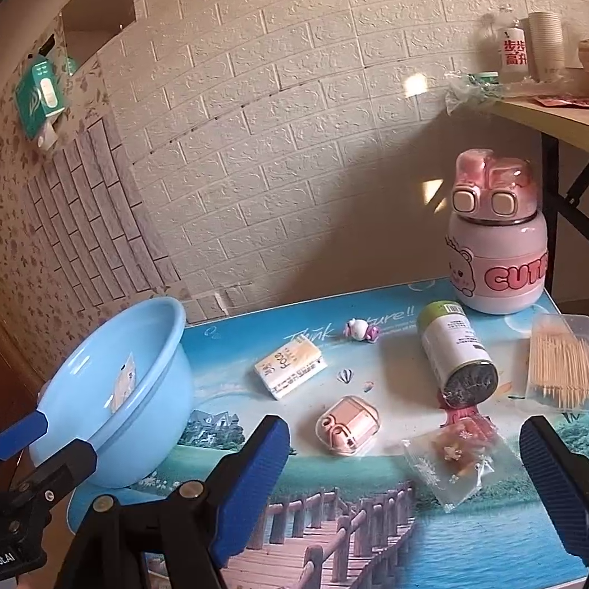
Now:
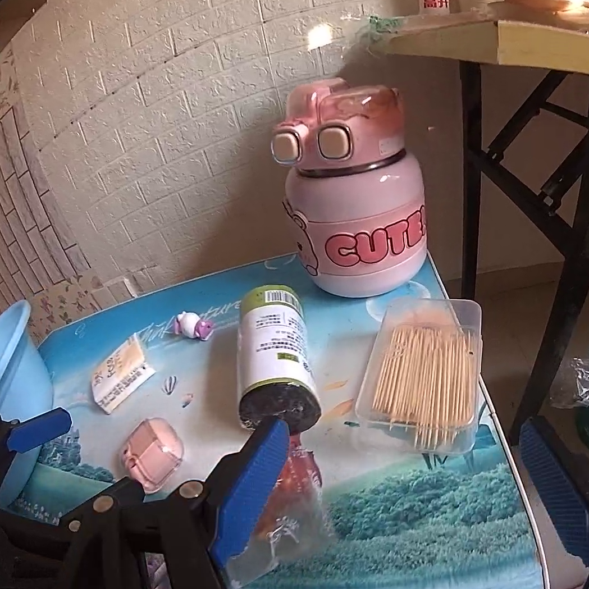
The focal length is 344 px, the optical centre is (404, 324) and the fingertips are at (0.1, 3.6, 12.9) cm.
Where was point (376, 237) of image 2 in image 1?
[521, 271]
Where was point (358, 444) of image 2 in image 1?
[520, 410]
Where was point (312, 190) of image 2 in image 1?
[477, 233]
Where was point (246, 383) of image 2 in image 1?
[451, 365]
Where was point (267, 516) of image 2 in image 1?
[465, 458]
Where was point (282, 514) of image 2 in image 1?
[479, 454]
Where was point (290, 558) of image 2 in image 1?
[486, 485]
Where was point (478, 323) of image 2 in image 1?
out of view
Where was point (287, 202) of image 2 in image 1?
[450, 239]
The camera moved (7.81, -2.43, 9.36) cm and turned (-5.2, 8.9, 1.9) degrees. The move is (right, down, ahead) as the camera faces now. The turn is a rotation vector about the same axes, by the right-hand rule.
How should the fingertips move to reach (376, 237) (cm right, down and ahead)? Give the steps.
Same point in image 1: (521, 271)
Lens distortion: too large to triangulate
Depth by eye ≈ 22.1 cm
Right of the camera = (x - centre x) · depth / focal length = (376 - 404) · 22.1 / 344 = -1.8 cm
Down from the camera = (y - centre y) · depth / focal length = (237 - 324) · 22.1 / 344 = -5.6 cm
Offset = (right, down, depth) - fingertips = (-1.8, -5.6, 22.1) - (0.1, 3.6, 12.9) = (-1.9, -9.2, 9.2) cm
Is that point where the fingertips would close? no
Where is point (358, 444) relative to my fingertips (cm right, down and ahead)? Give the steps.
Same point in image 1: (520, 410)
Lens distortion: too large to triangulate
Depth by eye ≈ 18.0 cm
Right of the camera ≈ -2.5 cm
Down from the camera ≈ 6.6 cm
Offset = (right, down, depth) - fingertips = (-2.5, 6.6, 18.0) - (0.1, 3.6, 12.9) = (-2.6, 3.0, 5.1) cm
Is that point where the fingertips would close? no
